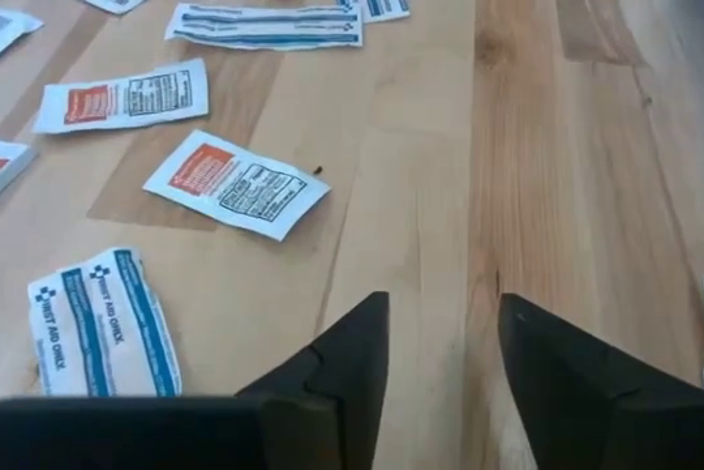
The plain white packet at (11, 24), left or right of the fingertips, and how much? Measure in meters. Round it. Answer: 0.19 m left
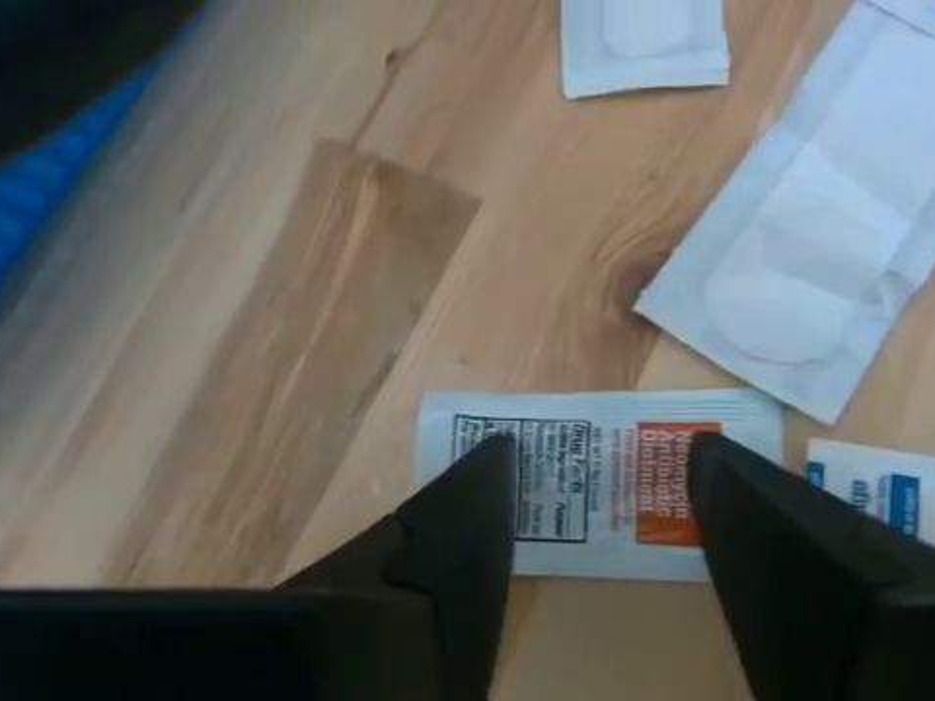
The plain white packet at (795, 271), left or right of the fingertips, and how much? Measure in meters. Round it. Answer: 0.03 m right
